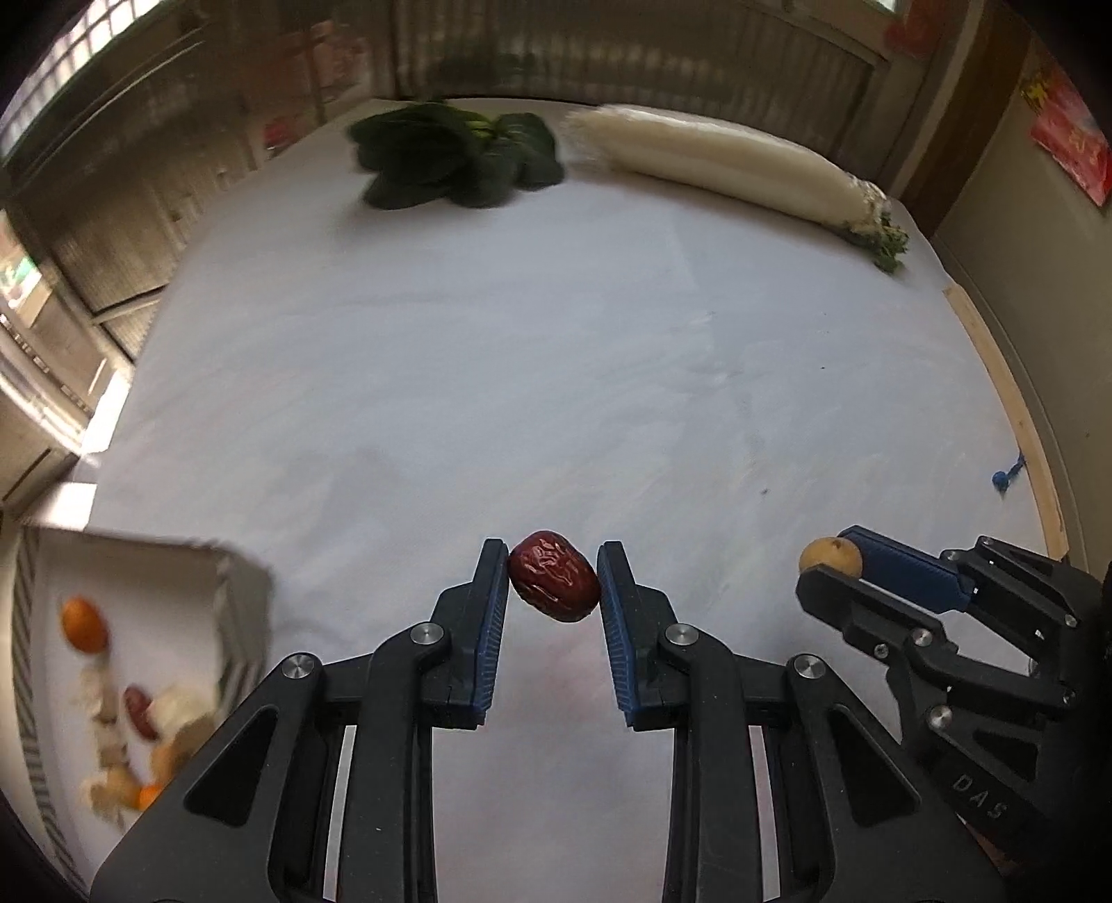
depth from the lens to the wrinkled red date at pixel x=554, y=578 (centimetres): 11
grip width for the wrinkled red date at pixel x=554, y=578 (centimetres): 3
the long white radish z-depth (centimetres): 26
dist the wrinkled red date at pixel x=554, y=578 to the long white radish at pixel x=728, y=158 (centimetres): 34
